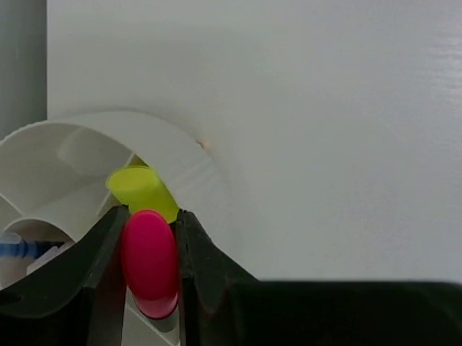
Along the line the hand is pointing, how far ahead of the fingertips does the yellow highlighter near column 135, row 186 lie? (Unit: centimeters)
For the fingertips to be even with the yellow highlighter near column 135, row 186, the arm must advance 3.6 cm.
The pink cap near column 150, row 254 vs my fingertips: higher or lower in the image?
In the image, the pink cap near column 150, row 254 appears lower than the fingertips.
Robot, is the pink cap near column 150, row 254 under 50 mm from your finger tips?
yes
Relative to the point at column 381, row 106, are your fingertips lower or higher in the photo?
The fingertips are lower in the photo.
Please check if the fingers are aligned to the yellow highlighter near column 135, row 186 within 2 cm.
no
